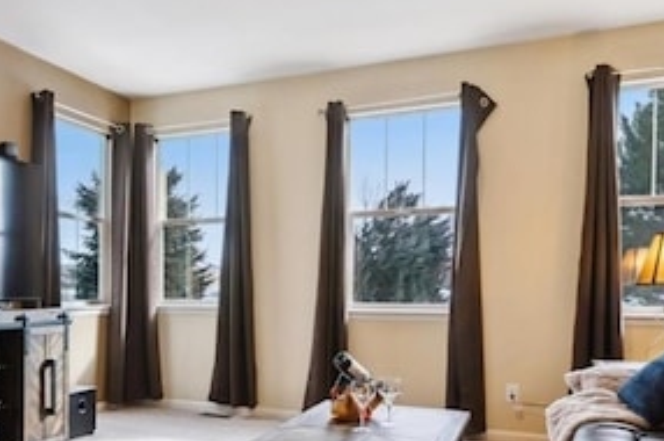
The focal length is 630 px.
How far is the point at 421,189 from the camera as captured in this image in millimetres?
4783

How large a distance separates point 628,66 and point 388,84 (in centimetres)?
150

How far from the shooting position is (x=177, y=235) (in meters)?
5.29

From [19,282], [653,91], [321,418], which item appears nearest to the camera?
[321,418]

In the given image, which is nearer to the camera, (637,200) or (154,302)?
(637,200)

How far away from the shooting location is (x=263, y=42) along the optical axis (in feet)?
14.2

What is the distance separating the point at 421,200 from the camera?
477cm

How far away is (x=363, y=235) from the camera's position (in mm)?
4865

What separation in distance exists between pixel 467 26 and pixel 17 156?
3.06 m

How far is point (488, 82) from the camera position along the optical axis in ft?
15.0

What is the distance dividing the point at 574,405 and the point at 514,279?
4.86ft

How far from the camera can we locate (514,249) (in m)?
4.41

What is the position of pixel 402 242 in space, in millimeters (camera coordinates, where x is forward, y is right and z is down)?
(4770, 488, 183)

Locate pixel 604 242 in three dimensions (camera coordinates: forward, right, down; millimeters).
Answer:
(4102, 1616, 159)

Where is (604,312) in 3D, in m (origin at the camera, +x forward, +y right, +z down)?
(4.04, 1.61, 0.58)

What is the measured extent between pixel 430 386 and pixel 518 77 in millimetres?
2166

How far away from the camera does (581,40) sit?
442 cm

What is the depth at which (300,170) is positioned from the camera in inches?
194

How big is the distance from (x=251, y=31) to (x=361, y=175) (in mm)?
1377

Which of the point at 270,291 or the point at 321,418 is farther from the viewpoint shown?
the point at 270,291

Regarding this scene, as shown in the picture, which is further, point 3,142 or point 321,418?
point 3,142

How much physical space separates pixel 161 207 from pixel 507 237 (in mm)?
2784

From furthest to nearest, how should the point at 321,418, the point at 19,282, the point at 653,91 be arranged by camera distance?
the point at 653,91 > the point at 19,282 > the point at 321,418
